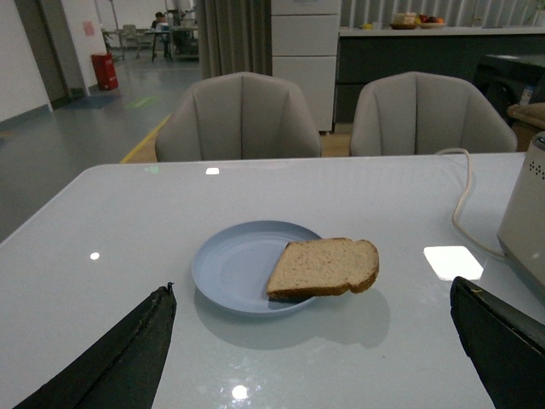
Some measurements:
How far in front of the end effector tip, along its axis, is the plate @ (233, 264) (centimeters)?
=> 31.4 centimeters.
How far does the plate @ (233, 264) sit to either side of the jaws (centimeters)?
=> 6.6 centimeters to the left.
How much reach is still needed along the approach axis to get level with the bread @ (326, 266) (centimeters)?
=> 26.2 centimeters.
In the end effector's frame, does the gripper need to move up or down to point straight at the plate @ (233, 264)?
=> Down.
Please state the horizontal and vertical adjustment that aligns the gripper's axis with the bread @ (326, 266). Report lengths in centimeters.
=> 6.0 centimeters to the right; 21.1 centimeters down.
